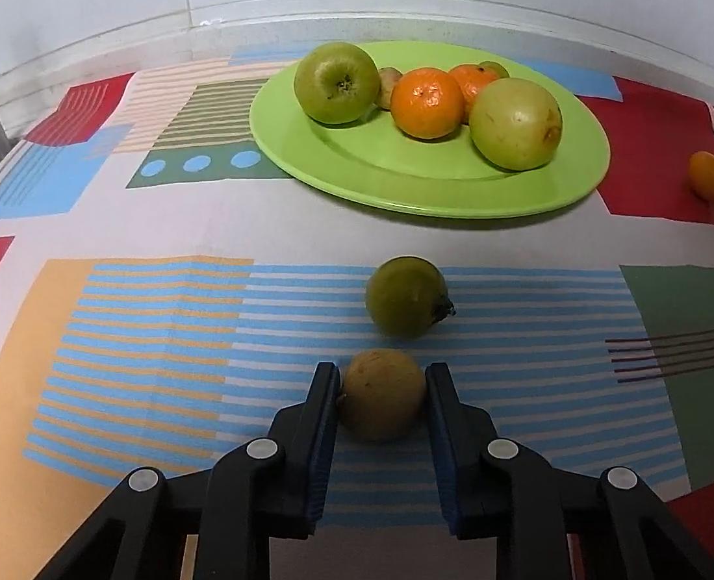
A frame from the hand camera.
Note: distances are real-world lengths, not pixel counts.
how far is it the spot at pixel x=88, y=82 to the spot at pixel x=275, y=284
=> 34.6 centimeters
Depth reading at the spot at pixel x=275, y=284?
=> 15.7 centimeters
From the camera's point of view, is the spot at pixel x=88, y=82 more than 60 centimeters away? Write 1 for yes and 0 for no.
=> 0
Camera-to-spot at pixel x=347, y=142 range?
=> 20.9 centimeters
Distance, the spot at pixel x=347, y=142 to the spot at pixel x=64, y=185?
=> 19.5 centimeters
